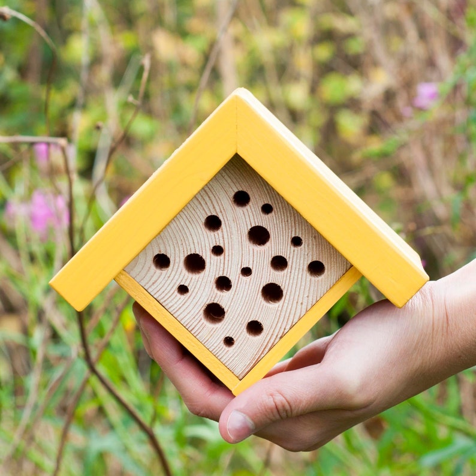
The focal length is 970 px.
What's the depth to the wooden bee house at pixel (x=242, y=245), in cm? 47.9 centimeters.
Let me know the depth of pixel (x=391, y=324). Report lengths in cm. 47.2 centimeters.
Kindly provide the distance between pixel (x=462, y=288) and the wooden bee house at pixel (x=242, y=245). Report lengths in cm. 11.3 centimeters.
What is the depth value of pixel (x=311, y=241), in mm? 476 millimeters.
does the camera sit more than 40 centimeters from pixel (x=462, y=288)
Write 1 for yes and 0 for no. 1
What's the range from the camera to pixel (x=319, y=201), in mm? 453 millimeters.
